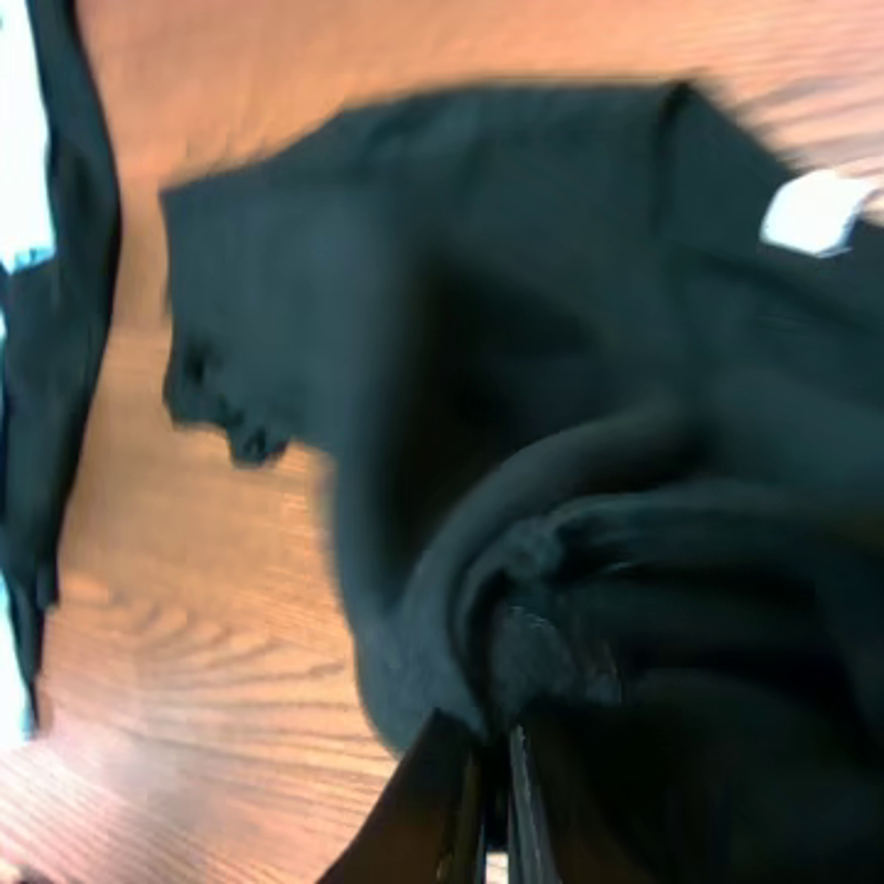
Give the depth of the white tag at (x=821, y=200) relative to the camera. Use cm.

Looks like 31 centimetres.

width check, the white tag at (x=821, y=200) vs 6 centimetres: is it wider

No

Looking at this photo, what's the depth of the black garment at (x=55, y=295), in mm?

Approximately 518 millimetres.

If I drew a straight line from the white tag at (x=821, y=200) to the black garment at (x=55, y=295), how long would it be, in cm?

Close to 46 centimetres.

